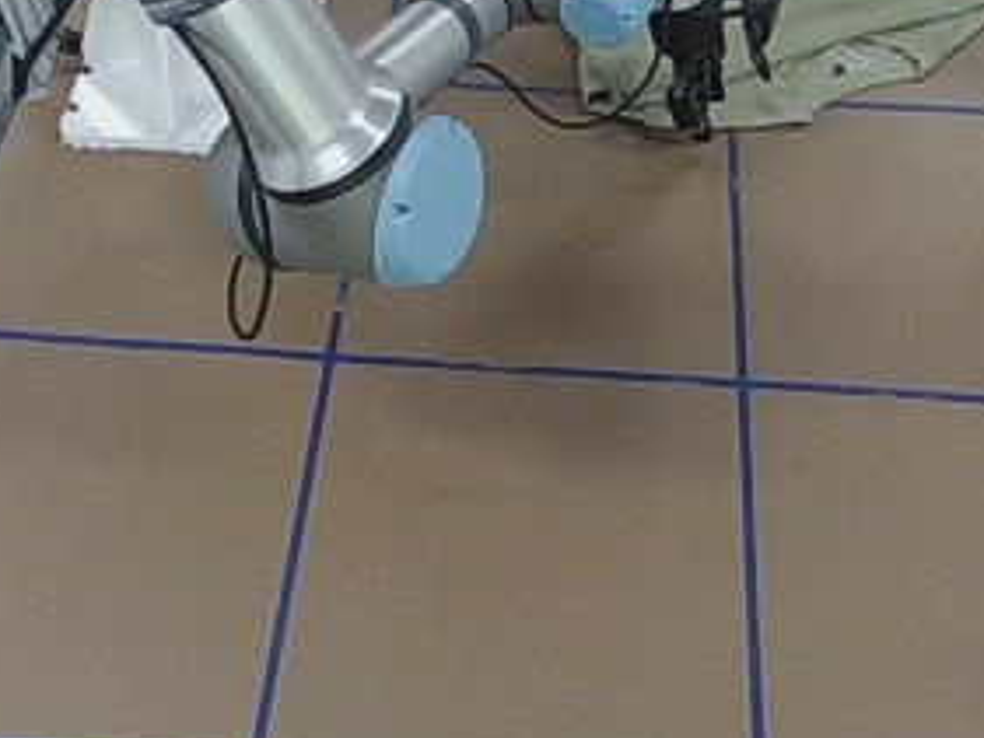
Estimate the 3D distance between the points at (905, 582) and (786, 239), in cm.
40.3
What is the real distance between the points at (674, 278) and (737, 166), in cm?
18.1
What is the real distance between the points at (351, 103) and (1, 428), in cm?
57.6
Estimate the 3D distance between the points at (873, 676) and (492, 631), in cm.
31.8
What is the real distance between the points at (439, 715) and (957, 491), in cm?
51.3
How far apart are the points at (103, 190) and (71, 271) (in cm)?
11.7
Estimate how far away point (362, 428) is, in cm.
121.3
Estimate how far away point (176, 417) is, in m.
1.215
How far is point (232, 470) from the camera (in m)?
1.184
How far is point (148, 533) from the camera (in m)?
1.146
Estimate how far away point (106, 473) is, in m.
1.180
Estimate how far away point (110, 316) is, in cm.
128.6
